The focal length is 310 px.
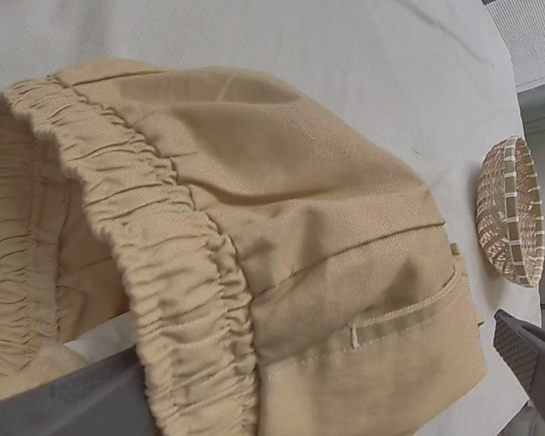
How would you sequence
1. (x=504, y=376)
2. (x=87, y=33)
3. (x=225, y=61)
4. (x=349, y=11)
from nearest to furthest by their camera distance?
(x=87, y=33) < (x=225, y=61) < (x=349, y=11) < (x=504, y=376)

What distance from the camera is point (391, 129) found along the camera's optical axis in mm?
318

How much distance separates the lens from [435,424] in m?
0.324

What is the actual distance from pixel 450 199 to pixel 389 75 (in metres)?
0.193

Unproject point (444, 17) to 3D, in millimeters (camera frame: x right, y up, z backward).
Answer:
(341, 411, -485)

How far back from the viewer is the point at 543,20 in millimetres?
824

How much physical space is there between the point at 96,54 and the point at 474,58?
0.781 meters

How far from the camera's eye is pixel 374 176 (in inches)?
4.46

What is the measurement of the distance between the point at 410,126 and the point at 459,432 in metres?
0.450

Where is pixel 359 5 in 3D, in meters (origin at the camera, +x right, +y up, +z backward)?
(0.095, 0.253, -0.305)

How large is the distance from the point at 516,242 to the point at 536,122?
5.057ft

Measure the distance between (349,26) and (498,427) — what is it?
0.779 m

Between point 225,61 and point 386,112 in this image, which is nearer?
point 225,61

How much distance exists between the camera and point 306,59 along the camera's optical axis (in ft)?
0.825

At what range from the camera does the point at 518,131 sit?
80.5 cm

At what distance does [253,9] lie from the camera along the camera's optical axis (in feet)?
0.727

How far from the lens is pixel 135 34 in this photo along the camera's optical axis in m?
0.169

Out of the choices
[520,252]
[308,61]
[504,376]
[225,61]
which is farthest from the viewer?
[504,376]

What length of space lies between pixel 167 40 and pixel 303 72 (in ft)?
0.388

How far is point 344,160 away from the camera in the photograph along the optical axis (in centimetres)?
11.3

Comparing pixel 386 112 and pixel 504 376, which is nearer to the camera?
pixel 386 112

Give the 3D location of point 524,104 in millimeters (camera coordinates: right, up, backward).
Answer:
(1304, 567, -1198)

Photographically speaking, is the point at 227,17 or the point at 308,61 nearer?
the point at 227,17
